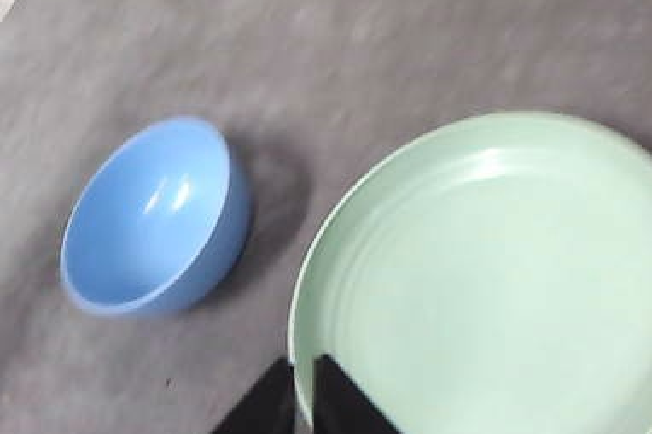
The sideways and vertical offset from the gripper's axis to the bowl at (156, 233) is 4 inches to the left and 6 inches down.
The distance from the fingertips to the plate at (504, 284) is 11 inches.
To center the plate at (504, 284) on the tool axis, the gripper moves 4 inches to the right and 4 inches down.
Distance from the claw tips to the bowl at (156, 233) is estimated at 16 inches.
